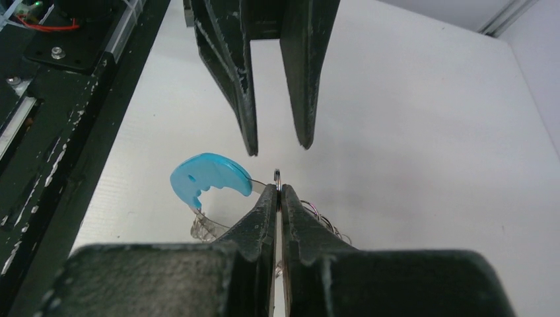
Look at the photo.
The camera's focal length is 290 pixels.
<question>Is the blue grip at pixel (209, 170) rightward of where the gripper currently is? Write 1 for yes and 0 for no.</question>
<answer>0</answer>
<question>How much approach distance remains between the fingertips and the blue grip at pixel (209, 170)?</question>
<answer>0.5 in ahead.</answer>
